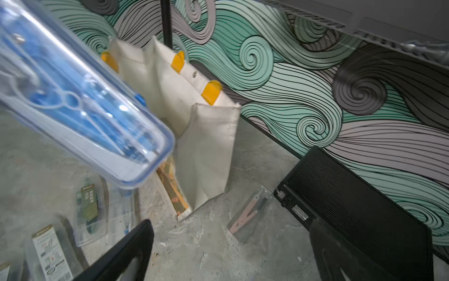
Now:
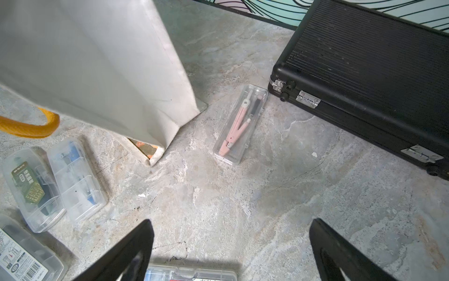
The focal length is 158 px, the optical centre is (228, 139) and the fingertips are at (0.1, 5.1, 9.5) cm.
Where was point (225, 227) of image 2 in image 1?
out of view
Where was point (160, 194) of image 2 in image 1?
[177, 248]
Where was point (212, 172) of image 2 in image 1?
[221, 245]
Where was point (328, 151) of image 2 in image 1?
[310, 260]
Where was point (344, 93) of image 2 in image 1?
[324, 218]
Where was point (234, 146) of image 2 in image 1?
[241, 228]
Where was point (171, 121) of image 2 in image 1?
[204, 193]
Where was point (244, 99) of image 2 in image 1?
[256, 195]
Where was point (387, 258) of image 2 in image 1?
out of view
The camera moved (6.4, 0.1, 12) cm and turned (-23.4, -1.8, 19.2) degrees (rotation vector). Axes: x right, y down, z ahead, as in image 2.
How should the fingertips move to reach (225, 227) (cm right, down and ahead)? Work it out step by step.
Same point in image 1: out of view, so can't triangulate
Estimated depth ≈ 22.2 cm
Right of the camera ≈ -0.4 cm
Down from the camera ≈ 11.6 cm
From the fingertips = (right, down, depth) - fingertips = (-0.4, 11.6, 22.2) - (0.1, 5.1, 9.5) = (-0.5, 6.5, 12.7) cm
Between the fingers? no
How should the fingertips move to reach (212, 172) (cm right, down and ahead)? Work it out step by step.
Same point in image 1: (221, 245)
Lens distortion: small, but non-square pixels can throw off triangulation
Estimated depth ≈ 25.0 cm
Right of the camera ≈ -2.4 cm
Down from the camera ≈ 5.0 cm
From the fingertips = (right, down, depth) - fingertips = (-2.4, 5.0, 25.0) - (0.1, 5.1, 9.5) = (-2.5, -0.1, 15.5) cm
Between the fingers? no
